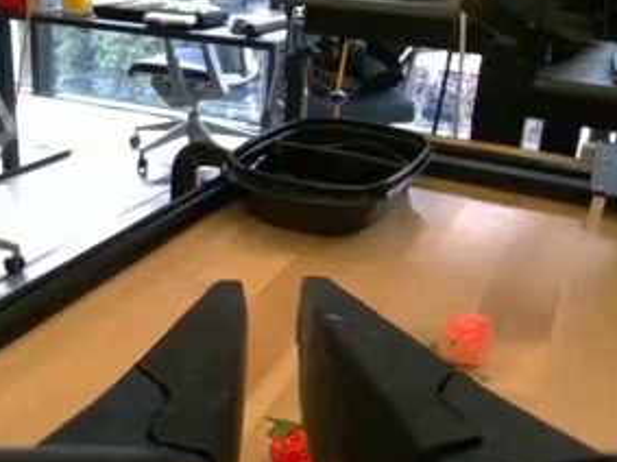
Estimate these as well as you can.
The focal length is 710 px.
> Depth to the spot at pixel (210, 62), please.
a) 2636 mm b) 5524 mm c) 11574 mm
a)
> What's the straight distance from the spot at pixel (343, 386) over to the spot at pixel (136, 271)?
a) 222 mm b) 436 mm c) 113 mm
b)
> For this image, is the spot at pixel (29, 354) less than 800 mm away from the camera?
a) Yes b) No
a)
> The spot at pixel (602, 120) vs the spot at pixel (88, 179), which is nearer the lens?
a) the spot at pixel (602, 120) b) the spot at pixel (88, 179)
a)
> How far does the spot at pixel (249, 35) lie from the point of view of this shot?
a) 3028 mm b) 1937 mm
b)
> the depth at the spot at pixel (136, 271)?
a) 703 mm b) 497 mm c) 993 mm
b)
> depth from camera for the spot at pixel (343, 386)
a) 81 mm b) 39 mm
a)
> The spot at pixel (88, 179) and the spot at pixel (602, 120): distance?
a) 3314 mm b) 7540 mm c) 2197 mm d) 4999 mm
c)
